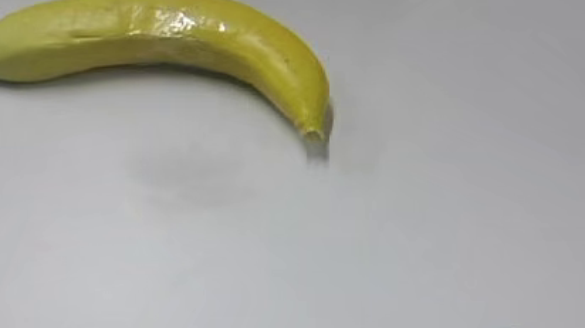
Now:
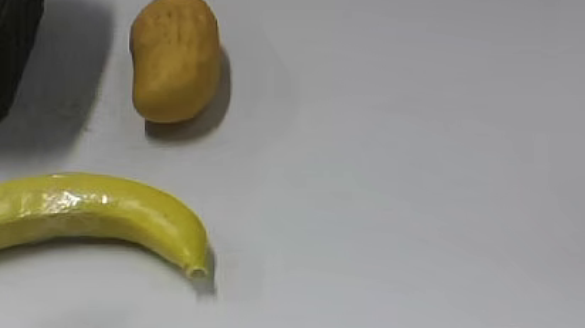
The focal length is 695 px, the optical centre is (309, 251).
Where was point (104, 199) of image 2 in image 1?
[221, 28]
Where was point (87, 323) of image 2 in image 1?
[186, 168]
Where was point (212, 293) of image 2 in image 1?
[324, 157]
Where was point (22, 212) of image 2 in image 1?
[130, 29]
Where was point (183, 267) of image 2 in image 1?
[298, 125]
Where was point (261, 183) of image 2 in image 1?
[401, 33]
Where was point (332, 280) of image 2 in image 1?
[461, 167]
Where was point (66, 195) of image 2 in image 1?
[180, 16]
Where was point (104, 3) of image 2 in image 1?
out of view
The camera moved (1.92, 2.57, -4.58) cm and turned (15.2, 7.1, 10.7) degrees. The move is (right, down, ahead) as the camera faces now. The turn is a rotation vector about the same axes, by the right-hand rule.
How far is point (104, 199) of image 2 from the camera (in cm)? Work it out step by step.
Same point in image 1: (221, 28)
Lens distortion: small
With the camera's turn undone = (221, 28) rotated by (-15.2, -7.1, -10.7) degrees = (115, 243)
Shift in y = 243 - 199 = 44 px
Pixels from centre = 243 - 251 = -8 px
Depth = (focal length * move down - pixels from centre * move ahead) / shift = (695 * 2.57 - (-8) * (-4.58)) / 44 = (1786.15 - 36.64) / 44 = 1749.51 / 44 = 39.8 cm
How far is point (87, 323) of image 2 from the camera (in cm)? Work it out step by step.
Same point in image 1: (186, 168)
Lens distortion: small
With the camera's turn undone = (186, 168) rotated by (-15.2, -7.1, -10.7) degrees = (97, 387)
Shift in y = 387 - 323 = 64 px
Pixels from centre = 387 - 251 = 136 px
Depth = (focal length * move down - pixels from centre * move ahead) / shift = (695 * 2.57 - 136 * (-4.58)) / 64 = (1786.15 - (-622.88)) / 64 = 2409.03 / 64 = 37.6 cm
